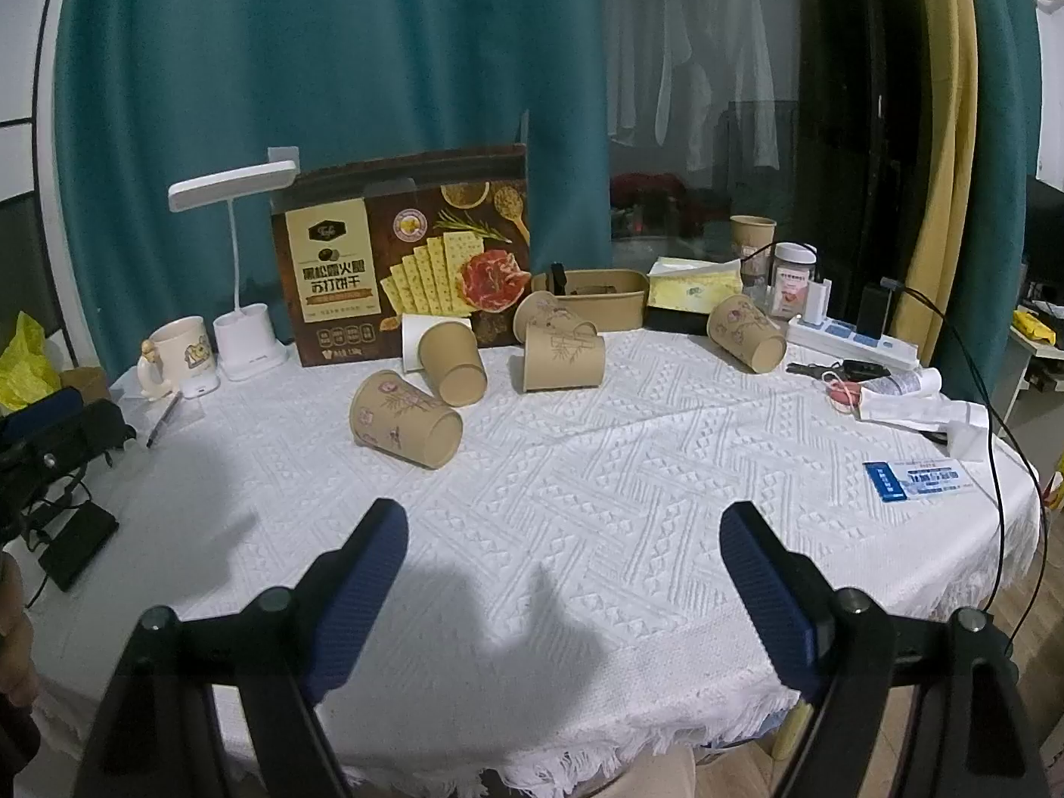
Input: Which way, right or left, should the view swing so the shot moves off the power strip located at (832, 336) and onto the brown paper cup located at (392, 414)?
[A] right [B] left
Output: B
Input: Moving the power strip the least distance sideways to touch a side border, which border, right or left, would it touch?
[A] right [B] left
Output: A
